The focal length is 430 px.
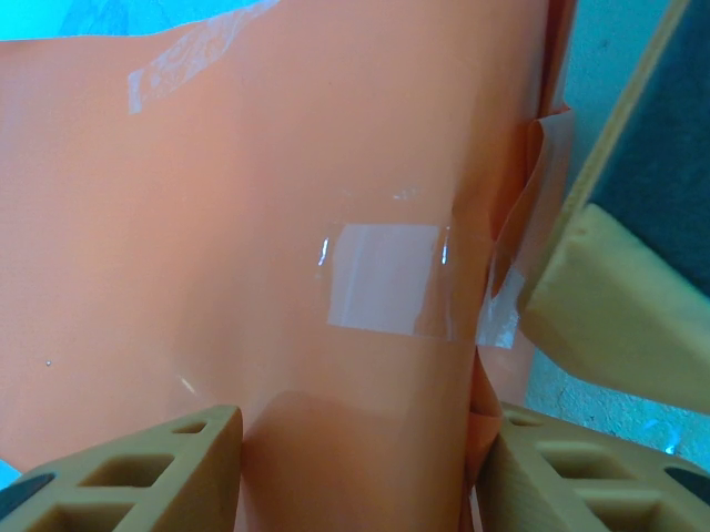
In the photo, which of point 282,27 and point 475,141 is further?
point 282,27

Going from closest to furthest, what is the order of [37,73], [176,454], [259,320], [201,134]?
[176,454], [259,320], [201,134], [37,73]

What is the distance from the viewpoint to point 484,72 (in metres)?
0.08

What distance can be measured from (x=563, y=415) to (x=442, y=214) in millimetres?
85

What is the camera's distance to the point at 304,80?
101 millimetres

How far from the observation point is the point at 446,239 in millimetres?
74

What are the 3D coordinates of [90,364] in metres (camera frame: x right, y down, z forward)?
(-0.075, 0.029, 0.124)

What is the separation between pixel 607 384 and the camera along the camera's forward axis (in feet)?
0.23

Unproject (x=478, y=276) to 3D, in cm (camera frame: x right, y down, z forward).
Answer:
(2.1, 0.2, 7.2)

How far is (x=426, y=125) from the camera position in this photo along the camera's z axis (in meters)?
0.08

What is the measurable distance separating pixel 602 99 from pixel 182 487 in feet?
0.51

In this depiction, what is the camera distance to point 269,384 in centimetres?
8.9

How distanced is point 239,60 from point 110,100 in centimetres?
5.4

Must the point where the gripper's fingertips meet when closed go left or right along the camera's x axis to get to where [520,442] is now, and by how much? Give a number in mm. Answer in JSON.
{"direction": "right", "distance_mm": 27}

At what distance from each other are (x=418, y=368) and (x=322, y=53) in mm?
74

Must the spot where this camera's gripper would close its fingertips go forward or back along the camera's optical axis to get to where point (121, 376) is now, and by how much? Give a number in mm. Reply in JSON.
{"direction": "forward", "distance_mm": 24}

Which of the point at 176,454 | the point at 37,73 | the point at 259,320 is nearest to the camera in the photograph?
the point at 176,454

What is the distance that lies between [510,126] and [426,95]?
0.02 metres

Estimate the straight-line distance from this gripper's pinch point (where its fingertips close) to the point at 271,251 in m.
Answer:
0.04

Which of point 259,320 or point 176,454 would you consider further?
point 259,320

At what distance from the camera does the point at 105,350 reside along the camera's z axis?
0.399ft

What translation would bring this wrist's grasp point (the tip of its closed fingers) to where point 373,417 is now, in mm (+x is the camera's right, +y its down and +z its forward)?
(3, -8, -20)

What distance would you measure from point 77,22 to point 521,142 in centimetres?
42.1

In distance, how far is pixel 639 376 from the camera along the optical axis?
61mm

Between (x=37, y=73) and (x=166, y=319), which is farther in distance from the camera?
(x=37, y=73)

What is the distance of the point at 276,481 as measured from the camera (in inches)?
3.24

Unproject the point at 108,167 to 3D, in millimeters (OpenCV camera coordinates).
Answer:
(-76, -30, 134)
